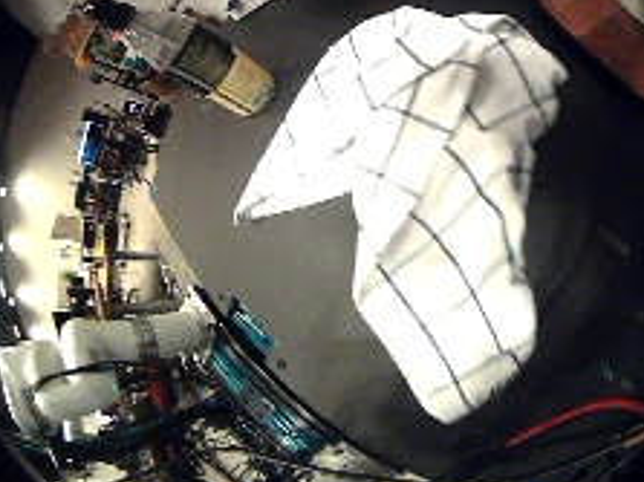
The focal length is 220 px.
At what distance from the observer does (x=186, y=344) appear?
420 mm

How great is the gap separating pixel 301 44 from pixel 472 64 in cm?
28.3

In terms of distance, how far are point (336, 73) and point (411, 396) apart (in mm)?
354

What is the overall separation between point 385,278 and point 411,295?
28mm

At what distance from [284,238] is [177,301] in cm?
219.1

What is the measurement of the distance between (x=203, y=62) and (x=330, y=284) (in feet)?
0.967

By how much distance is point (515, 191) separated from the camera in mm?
106

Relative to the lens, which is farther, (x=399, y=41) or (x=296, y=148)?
(x=296, y=148)

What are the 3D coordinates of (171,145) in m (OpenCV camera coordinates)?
(-0.410, -0.244, 0.472)

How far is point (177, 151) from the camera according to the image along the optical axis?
17.51 inches

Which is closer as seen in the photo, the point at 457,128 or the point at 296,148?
the point at 457,128

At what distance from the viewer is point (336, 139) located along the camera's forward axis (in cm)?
20.5

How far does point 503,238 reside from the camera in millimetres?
110

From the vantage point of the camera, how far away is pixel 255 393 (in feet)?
1.276

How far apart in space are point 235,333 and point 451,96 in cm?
52.6

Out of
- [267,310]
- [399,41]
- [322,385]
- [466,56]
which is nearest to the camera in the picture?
[466,56]

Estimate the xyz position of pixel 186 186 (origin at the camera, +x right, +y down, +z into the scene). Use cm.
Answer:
(-28.9, -10.9, 40.1)

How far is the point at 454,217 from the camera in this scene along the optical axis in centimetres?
14.0

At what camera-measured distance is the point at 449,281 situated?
0.149 m

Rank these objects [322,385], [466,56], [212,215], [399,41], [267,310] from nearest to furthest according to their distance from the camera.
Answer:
[466,56]
[399,41]
[322,385]
[267,310]
[212,215]

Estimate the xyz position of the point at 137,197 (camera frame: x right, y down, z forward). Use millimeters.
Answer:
(-3165, -630, 2925)

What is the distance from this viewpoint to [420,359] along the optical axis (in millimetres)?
165

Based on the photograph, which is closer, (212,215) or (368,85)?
(368,85)
